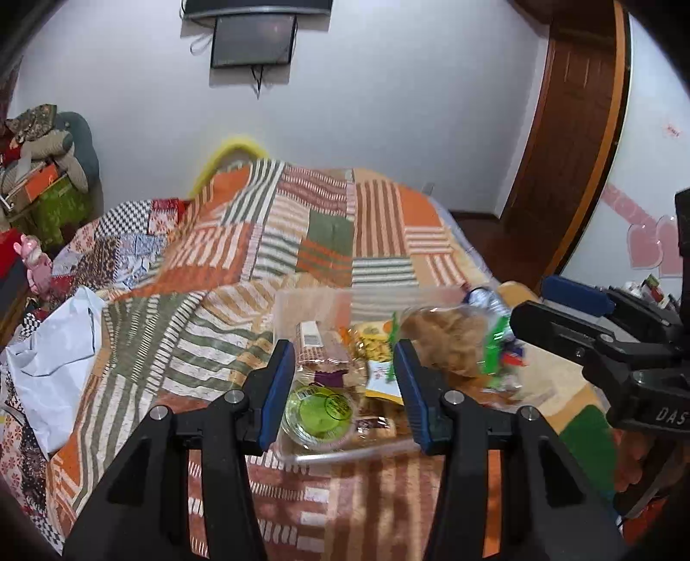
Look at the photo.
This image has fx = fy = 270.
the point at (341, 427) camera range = 16.7 cm
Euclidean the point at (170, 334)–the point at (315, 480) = 20.7 cm
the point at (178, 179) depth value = 120.1 cm
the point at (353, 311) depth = 27.2 cm
